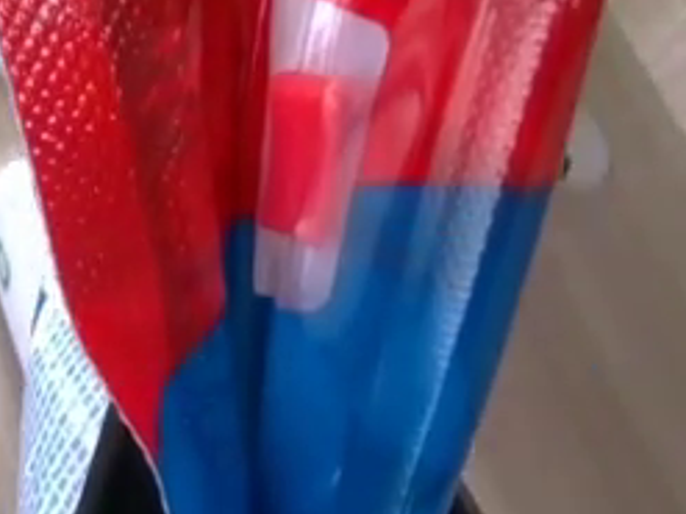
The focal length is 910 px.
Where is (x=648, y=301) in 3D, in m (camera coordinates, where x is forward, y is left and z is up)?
(0.473, -0.144, -0.023)

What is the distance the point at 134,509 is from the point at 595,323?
400mm

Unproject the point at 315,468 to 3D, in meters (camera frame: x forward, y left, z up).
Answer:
(0.062, 0.002, -0.015)

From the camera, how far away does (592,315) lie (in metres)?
0.458

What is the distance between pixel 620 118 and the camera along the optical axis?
1.734 ft

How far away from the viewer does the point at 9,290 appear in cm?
33.3

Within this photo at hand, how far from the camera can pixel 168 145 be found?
0.055 meters

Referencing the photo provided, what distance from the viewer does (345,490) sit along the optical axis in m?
0.062

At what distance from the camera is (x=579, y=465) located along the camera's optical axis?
41.7 centimetres

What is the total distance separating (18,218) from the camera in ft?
1.035

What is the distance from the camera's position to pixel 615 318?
1.515 ft

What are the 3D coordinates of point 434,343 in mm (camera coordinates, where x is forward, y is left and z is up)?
(60, -6, -6)

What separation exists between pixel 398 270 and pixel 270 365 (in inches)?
0.43

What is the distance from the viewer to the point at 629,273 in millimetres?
477
